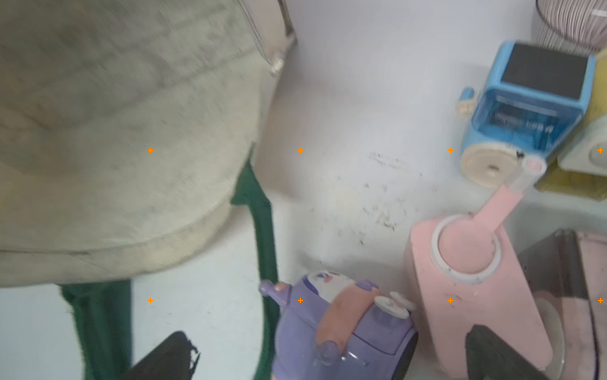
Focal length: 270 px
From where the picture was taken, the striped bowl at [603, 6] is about 10.2 inches away.
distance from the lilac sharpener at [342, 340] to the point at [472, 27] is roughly 14.8 inches
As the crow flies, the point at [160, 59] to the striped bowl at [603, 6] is 17.2 inches.
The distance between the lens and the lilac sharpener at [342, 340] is 5.2 inches.
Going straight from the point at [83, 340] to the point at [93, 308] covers 0.9 inches.
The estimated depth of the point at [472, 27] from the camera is 13.2 inches.
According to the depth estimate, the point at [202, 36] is 11.0 inches from the camera.
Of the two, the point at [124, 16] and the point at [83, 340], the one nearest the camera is the point at [83, 340].
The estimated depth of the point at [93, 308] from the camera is 9.0 inches.
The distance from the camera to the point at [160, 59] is 11.2 inches.
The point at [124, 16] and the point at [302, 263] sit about 11.1 inches from each other.
